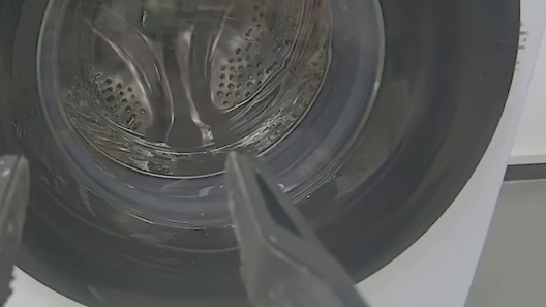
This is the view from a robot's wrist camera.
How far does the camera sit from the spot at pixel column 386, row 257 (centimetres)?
Its depth is about 53.4 centimetres.
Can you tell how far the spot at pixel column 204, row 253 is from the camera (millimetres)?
507 millimetres, roughly.
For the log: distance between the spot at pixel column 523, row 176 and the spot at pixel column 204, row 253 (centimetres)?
About 112.4 centimetres.
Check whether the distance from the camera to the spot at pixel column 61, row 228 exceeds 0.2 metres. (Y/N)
Y
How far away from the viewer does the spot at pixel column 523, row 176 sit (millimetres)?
The spot at pixel column 523, row 176 sits about 1415 millimetres away.
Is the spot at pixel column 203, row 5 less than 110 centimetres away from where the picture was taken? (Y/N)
Y
